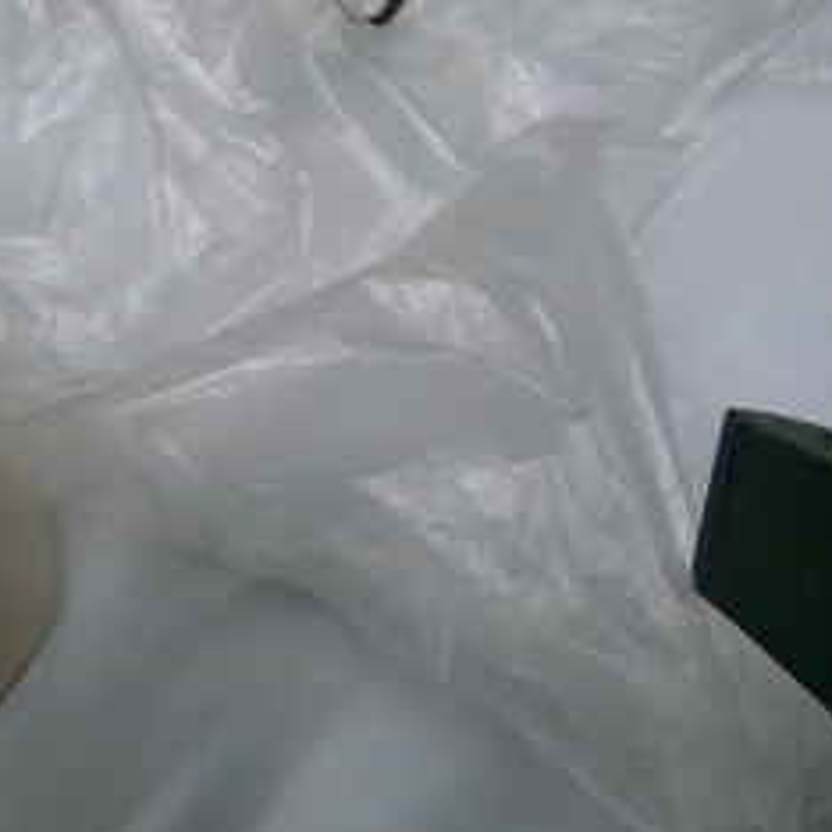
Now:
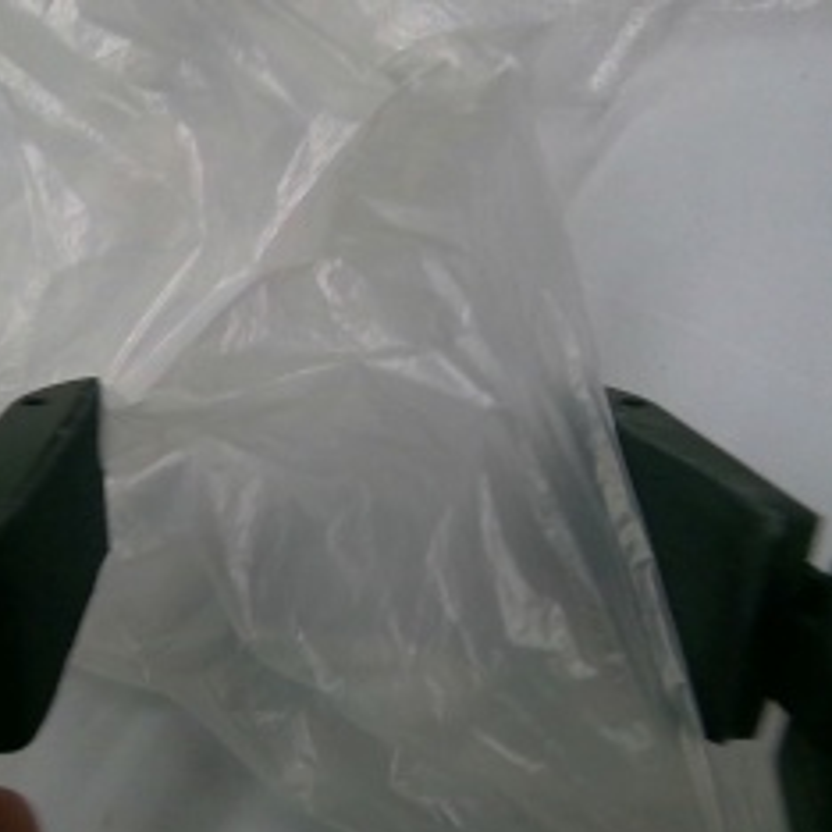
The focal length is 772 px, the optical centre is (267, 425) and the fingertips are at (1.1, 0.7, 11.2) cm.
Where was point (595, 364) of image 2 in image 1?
[656, 375]
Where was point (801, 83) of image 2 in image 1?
out of view
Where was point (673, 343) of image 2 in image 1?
[731, 331]
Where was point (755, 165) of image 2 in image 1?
[803, 198]
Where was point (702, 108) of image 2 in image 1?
[761, 151]
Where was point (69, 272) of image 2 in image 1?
[185, 275]
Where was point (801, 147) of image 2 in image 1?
out of view
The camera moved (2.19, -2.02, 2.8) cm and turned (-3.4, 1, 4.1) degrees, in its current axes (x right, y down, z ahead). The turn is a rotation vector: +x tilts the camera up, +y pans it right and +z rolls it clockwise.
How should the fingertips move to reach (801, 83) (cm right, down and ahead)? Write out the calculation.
Same point in image 1: out of view, so can't triangulate
Estimated depth: about 12.8 cm
Right of the camera = (x - centre x) * depth / focal length = (801 - 267) * 12.8 / 772 = 8.9 cm
Down from the camera = (y - centre y) * depth / focal length = (83 - 425) * 12.8 / 772 = -5.7 cm
Offset = (right, down, depth) - fingertips = (8.9, -5.7, 12.8) - (1.1, 0.7, 11.2) = (7.8, -6.4, 1.6) cm
Between the fingers? no
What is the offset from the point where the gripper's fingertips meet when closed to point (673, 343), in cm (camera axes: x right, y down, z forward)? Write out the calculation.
Same point in image 1: (731, 331)
Lens distortion: small
Corrected for the turn = (731, 331) rotated by (3.4, -1, -4.1) degrees = (708, 253)
Disparity in y = 253 - 343 = -90 px
Pixels from centre = 253 - 425 = -172 px
Depth = (focal length * move down - pixels from centre * move ahead) / disparity = (772 * (-2.02) - (-172) * 2.8) / (-90) = (-1559.44 - (-481.6)) / (-90) = -1077.84 / (-90) = 12.0 cm
Right of the camera = (x - centre x) * depth / focal length = (673 - 267) * 12.0 / 772 = 6.3 cm
Down from the camera = (y - centre y) * depth / focal length = (343 - 425) * 12.0 / 772 = -1.3 cm
Offset = (right, down, depth) - fingertips = (6.3, -1.3, 12.0) - (1.1, 0.7, 11.2) = (5.2, -2.0, 0.8) cm
Between the fingers? no
